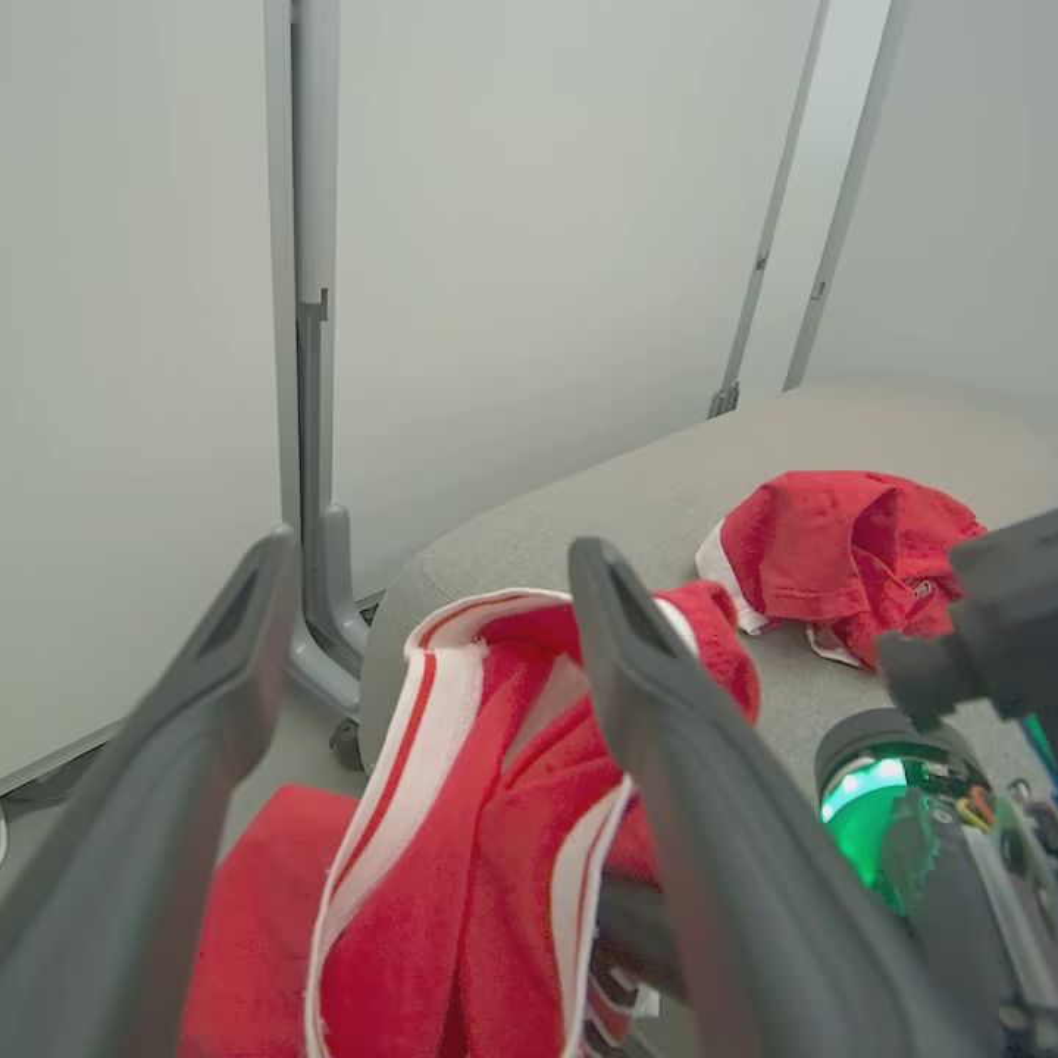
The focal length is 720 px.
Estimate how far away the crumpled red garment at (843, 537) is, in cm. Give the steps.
True span ≈ 11.6 cm
Opposite edges: (809, 640), (865, 472)
Span in the image = sqrt((865 - 809)^2 + (640 - 472)^2) = 177 px
Distance from the camera = focal length * true span / span in the image = 720 * 11.6 / 177 = 47.2 cm
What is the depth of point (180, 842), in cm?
6.5
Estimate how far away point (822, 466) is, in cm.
75.9
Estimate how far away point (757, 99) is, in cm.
123.4
